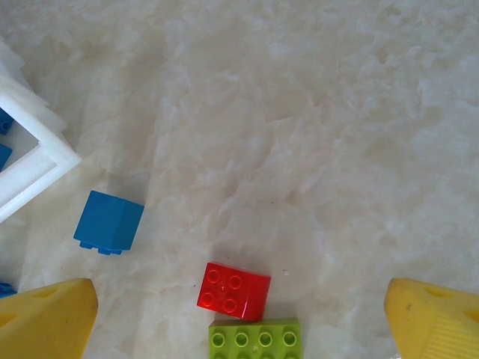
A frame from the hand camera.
> What distance along the pointing axis separates the jaws from the blue lego located at x=4, y=292?
About 10.7 centimeters along the axis.
> How much more forward travel do the fingers need to be level with the small red lego located at x=233, y=292?
8.4 centimeters in the pointing direction.
> to reach the blue block located at x=108, y=224 do the jaws go right? (yes/no)
no
> What is the two-direction offset between the gripper axis and the green lego located at x=266, y=339?
Just 1.8 centimeters right and 10.9 centimeters down.
> How far forward, along the gripper's axis, is the green lego located at x=266, y=339 from the tips of the jaws?
6.3 centimeters forward.
> Need the left-right offset of the blue lego located at x=4, y=292 wrt the fingertips.
About 19.2 centimeters left.
> How much more must the gripper move forward for its fingers to be level with the blue block located at x=108, y=224?
11.4 centimeters from the fingertips.
